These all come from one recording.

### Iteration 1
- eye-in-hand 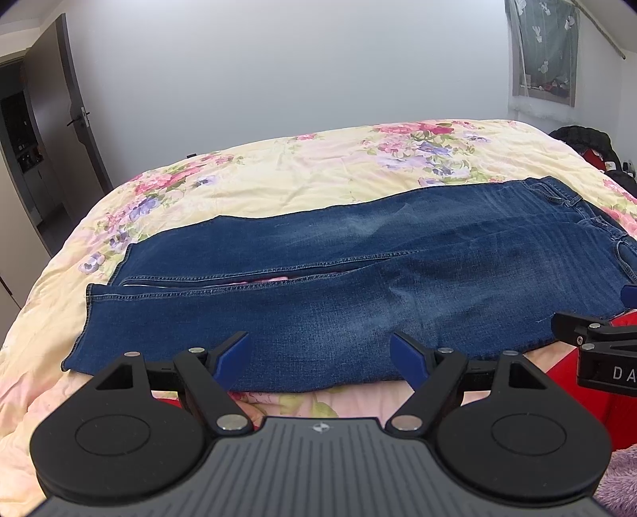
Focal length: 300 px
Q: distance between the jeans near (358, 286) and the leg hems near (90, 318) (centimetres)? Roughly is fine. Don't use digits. Forty-four centimetres.
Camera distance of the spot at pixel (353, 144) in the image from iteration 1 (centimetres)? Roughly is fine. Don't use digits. Eighty-two centimetres.

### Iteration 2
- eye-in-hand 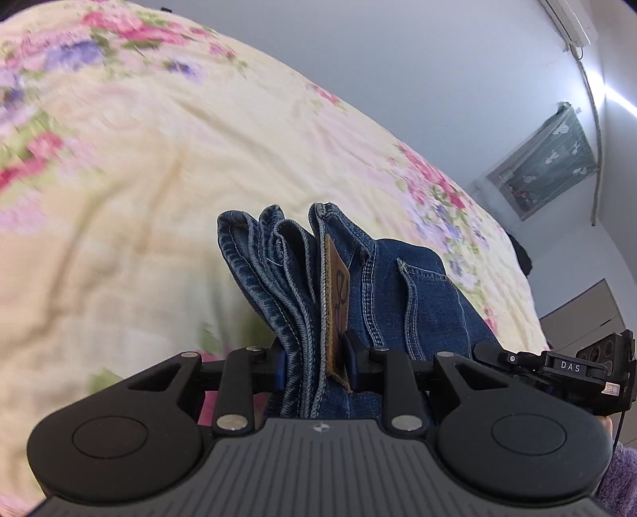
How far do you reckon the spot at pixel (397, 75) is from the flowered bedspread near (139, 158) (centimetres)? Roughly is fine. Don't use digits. One hundred seventy-six centimetres.
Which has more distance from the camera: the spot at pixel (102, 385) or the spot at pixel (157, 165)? The spot at pixel (157, 165).
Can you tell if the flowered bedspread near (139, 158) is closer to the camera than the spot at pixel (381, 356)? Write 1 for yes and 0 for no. 0

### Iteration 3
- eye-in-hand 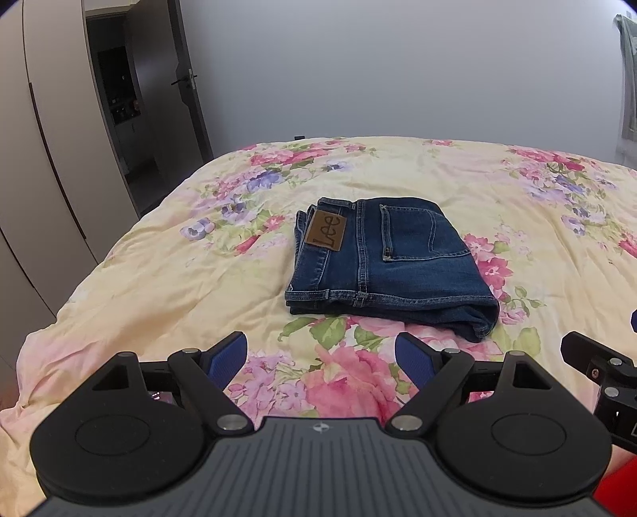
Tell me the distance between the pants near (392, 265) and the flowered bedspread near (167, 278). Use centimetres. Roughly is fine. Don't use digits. Thirty-five centimetres.
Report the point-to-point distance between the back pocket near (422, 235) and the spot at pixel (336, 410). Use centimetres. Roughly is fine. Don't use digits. Twenty-nine centimetres.

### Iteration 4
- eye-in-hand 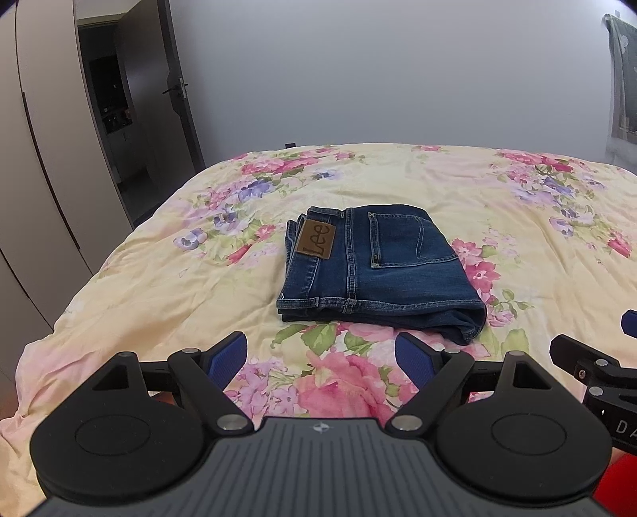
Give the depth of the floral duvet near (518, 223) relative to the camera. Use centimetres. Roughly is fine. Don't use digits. Fifty centimetres.
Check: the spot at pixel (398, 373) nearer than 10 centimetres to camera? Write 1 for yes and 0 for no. 0
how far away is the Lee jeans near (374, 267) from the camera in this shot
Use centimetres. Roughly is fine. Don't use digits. Thirty-nine centimetres.
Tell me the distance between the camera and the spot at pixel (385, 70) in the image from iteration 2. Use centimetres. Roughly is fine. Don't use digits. One hundred forty-six centimetres.
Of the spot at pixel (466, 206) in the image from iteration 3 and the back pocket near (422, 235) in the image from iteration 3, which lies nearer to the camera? The back pocket near (422, 235) in the image from iteration 3.
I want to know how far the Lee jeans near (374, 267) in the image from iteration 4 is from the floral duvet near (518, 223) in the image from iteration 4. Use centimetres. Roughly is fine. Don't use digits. Thirty-five centimetres.
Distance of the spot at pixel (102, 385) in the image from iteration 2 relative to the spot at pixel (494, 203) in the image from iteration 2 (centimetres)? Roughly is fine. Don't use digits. Two hundred seventy-nine centimetres.
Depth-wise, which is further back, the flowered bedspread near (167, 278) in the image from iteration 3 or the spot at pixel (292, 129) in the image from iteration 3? The spot at pixel (292, 129) in the image from iteration 3.
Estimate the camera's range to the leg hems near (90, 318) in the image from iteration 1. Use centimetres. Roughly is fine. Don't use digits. Thirty-eight centimetres.
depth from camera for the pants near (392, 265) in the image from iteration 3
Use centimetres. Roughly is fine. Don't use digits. Thirty-seven centimetres.
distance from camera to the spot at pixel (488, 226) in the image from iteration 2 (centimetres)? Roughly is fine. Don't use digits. Eighty-eight centimetres.
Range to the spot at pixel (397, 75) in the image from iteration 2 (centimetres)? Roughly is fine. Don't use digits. One hundred forty-nine centimetres.
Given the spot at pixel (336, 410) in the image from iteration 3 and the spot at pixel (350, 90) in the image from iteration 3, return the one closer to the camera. The spot at pixel (336, 410) in the image from iteration 3.
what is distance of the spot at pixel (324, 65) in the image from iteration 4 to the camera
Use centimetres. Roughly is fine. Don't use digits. One hundred sixty-eight centimetres.
